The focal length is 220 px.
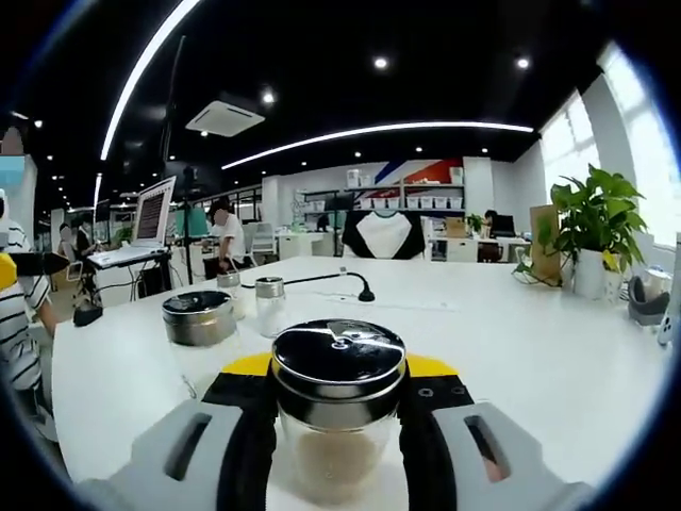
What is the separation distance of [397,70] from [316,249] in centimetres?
313.0

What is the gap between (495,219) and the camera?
251.9 cm

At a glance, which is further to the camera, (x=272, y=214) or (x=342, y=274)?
(x=272, y=214)

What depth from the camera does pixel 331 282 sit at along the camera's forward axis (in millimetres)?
643

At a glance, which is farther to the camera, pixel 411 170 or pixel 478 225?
pixel 411 170

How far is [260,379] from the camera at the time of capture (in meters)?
0.074

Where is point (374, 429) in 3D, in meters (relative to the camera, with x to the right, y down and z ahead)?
(0.015, 0.074, 0.073)

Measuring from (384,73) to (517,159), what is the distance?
349.4cm

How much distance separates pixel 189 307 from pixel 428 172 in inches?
211.65

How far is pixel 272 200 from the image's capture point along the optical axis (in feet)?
18.638

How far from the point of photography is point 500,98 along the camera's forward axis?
2.054 metres

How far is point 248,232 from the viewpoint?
2517 millimetres

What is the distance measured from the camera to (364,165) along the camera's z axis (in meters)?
5.308

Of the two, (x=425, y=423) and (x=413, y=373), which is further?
(x=413, y=373)

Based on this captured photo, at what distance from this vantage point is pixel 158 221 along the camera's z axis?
569 millimetres

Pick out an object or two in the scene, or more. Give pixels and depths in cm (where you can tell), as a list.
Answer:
- white desk (552, 352)
- seasoning bottle (338, 410): 6.5 cm

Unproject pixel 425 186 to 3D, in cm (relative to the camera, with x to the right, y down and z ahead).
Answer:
(191.9, -150.9, 456.7)

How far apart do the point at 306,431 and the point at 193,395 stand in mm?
104
